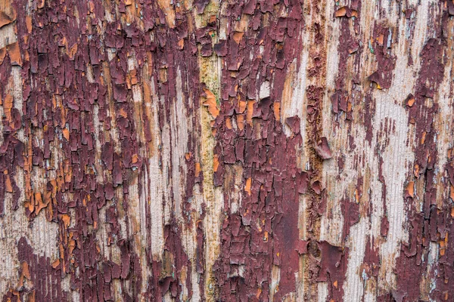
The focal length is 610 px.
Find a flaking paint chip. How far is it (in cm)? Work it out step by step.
Pixel: (211, 103)
Opposite edges: (206, 88), (216, 117)
Size in the image = sqrt((216 - 206)^2 + (117 - 88)^2) = 31 px
Physical size ≈ 2.1 cm
Depth = focal length * physical size / size in the image = 610 * 2.1 / 31 = 41.3 cm
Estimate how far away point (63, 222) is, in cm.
42.7
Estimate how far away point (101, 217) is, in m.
0.427
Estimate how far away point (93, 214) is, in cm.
42.5
